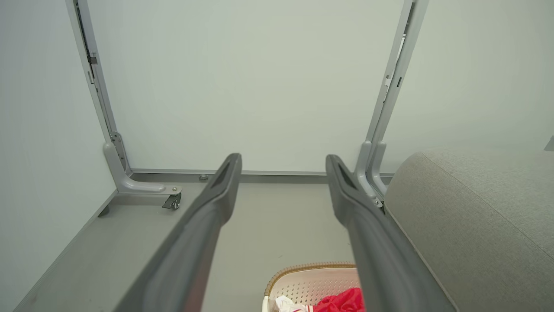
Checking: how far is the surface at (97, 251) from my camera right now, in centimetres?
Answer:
60.0 centimetres.
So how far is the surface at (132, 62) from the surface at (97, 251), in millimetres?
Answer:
583 millimetres.
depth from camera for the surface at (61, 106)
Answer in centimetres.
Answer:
48.1 centimetres.
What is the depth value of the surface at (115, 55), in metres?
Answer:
0.634 metres.
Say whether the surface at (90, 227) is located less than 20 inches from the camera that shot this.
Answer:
No.
